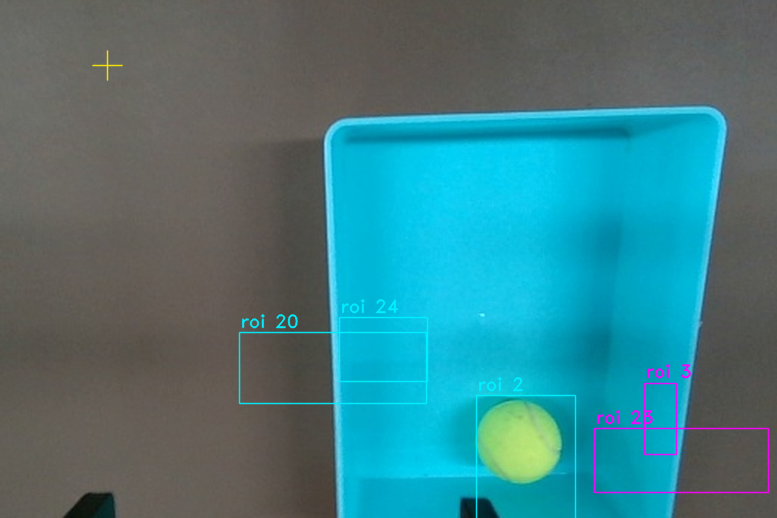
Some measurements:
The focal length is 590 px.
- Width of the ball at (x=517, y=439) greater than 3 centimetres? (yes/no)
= yes
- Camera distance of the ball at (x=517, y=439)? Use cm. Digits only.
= 45.6
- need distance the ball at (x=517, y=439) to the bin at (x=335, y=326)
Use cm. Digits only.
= 18.4
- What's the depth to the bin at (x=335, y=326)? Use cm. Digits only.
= 38.5
